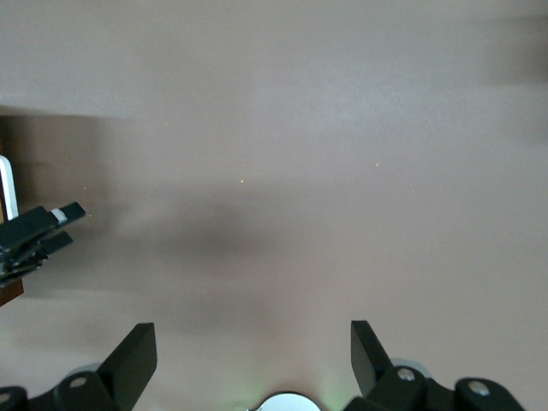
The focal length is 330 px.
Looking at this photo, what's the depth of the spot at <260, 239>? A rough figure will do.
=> 0.63 metres
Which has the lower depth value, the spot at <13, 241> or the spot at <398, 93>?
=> the spot at <13, 241>
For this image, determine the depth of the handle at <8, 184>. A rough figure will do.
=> 0.50 metres
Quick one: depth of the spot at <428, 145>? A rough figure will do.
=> 0.57 metres
